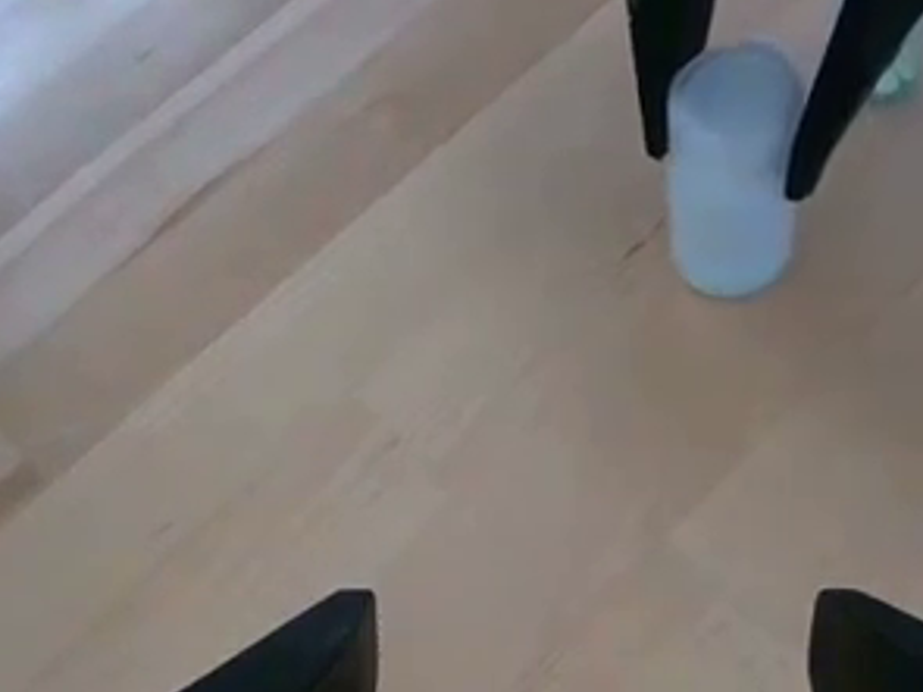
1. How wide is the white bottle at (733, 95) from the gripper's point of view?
About 1.1 inches
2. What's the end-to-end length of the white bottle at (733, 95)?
About 2.6 inches
